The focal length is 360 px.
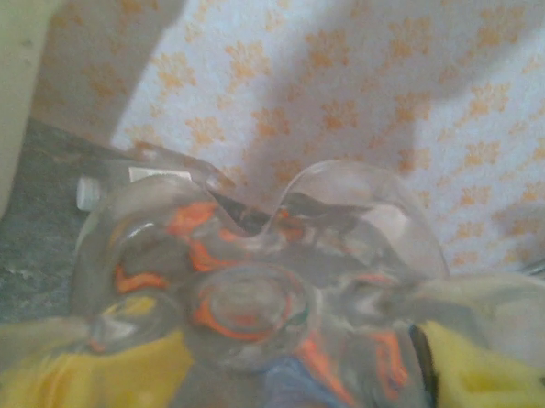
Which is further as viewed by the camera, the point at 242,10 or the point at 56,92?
the point at 56,92

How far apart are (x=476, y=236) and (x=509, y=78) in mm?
329

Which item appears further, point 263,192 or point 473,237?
point 473,237

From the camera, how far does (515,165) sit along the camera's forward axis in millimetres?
545

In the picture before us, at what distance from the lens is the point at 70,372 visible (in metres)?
0.071

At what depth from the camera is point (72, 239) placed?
1.396ft

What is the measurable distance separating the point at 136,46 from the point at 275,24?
0.551 feet

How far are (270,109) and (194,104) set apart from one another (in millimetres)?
101

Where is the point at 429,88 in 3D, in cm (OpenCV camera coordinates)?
(19.9, -14.6, 45.6)

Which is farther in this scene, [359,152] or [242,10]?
[359,152]

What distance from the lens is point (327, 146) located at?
0.530 metres

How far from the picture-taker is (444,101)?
1.539 ft

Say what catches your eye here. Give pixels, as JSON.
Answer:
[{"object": "orange-labelled bottle", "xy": [256, 306]}]

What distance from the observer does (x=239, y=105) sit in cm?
48.4

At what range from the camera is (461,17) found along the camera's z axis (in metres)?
0.393

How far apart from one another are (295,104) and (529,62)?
28.1 centimetres

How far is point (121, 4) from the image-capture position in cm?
39.2

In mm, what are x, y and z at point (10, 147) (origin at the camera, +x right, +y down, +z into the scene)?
(-217, -47, 294)
